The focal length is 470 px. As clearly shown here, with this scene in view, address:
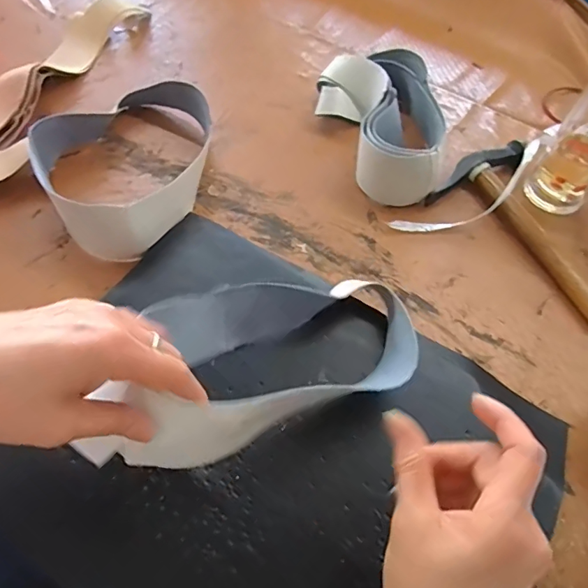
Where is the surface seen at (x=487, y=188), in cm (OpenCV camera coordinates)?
(22.5, -12.2, 55.0)

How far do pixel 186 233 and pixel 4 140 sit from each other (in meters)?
0.250

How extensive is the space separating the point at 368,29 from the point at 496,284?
1.711 ft

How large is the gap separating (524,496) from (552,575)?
0.630 ft

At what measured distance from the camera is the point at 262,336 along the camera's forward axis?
0.428m

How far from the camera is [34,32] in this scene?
668 millimetres

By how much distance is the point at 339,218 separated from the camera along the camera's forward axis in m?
0.529

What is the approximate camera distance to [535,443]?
0.245 meters

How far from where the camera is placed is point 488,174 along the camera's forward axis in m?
0.548

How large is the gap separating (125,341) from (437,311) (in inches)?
13.03

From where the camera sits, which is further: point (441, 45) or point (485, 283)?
point (441, 45)

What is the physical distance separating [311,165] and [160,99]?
0.201m

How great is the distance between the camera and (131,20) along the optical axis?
2.248 ft

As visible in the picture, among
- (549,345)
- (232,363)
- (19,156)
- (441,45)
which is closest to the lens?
(232,363)

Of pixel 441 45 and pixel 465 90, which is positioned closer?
pixel 465 90

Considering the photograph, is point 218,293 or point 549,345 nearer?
point 218,293

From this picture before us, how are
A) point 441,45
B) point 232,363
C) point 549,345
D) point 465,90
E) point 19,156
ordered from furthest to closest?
1. point 441,45
2. point 465,90
3. point 19,156
4. point 549,345
5. point 232,363

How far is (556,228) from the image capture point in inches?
21.38

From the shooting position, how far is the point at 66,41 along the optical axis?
0.650 meters

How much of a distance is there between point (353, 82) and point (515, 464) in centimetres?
48.8

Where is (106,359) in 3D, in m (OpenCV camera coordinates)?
(-0.092, 0.032, 0.232)

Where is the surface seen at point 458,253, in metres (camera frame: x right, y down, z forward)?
(0.178, -0.043, 0.511)

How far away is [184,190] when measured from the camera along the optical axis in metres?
0.482
